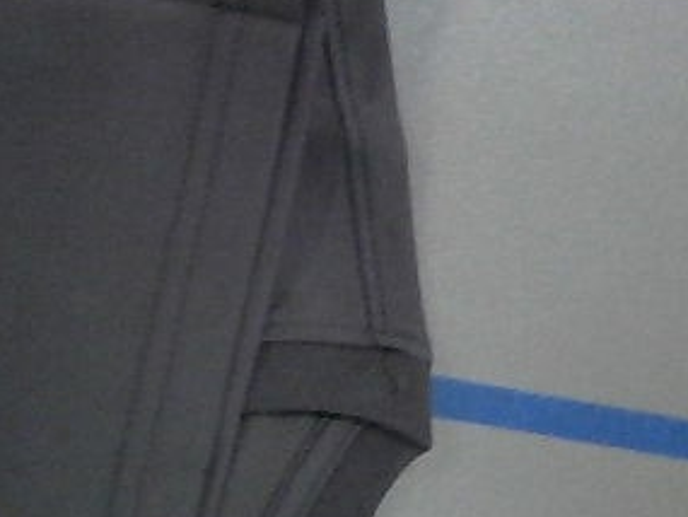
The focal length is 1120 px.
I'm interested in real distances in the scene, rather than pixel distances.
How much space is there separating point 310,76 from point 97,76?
50 mm

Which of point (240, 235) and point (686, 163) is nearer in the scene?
point (240, 235)

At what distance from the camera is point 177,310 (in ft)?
0.848

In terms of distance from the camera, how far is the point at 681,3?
0.922 feet

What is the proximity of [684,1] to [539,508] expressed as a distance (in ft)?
0.426

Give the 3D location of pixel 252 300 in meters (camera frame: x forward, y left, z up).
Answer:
(0.259, 0.021, -0.010)

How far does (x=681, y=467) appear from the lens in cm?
28.4

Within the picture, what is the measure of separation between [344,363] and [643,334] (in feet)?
0.246

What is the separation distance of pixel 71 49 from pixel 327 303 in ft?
0.276

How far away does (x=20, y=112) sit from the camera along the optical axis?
0.826 ft

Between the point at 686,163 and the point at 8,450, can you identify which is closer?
the point at 8,450

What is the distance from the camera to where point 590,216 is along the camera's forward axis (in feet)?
0.913

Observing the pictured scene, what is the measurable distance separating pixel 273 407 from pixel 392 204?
5.5 centimetres

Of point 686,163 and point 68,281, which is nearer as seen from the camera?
point 68,281

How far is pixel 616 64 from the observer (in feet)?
0.914

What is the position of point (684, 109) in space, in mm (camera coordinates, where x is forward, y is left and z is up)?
(282, -84, 37)

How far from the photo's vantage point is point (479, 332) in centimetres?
27.5

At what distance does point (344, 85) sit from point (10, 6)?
80 mm

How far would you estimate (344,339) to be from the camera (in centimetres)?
26.4

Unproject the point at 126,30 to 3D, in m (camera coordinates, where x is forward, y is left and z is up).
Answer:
(0.255, 0.051, 0.053)

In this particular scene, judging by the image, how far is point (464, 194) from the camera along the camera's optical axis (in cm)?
27.3
